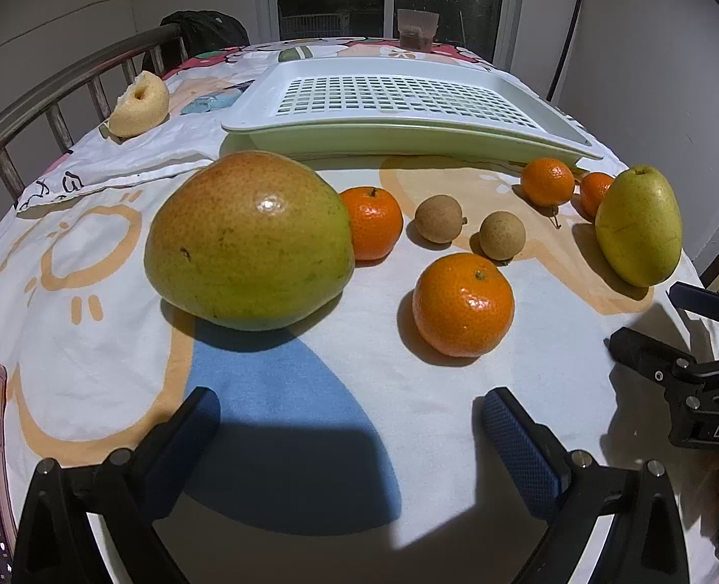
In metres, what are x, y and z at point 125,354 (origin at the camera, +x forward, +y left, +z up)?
(0.114, 0.108, -0.028)

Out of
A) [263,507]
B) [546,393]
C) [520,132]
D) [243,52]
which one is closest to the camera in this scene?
[263,507]

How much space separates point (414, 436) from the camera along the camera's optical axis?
102mm

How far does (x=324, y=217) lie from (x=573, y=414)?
12.8cm

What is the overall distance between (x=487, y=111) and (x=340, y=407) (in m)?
0.318

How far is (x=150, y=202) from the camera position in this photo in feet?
0.604

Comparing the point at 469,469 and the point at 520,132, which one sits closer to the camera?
the point at 469,469

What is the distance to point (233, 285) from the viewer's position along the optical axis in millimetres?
91

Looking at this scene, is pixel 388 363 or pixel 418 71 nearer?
pixel 388 363

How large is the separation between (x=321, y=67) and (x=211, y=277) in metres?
0.370

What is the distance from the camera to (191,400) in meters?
0.089

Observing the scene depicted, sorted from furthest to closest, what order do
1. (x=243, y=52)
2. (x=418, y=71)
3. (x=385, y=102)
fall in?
(x=243, y=52)
(x=418, y=71)
(x=385, y=102)

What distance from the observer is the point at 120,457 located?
0.057m

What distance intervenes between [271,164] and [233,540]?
127 millimetres

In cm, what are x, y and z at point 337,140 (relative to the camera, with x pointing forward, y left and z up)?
(19.4, 1.4, 10.2)

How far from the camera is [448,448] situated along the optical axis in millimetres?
99

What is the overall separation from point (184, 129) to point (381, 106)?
0.183 metres

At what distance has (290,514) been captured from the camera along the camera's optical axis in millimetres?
83

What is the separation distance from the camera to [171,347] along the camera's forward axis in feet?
0.393

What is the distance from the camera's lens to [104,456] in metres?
0.081

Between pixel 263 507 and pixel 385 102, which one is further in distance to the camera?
pixel 385 102

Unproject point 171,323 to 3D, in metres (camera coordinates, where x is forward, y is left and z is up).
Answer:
(0.127, 0.087, -0.014)

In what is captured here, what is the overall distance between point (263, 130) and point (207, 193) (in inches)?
4.39
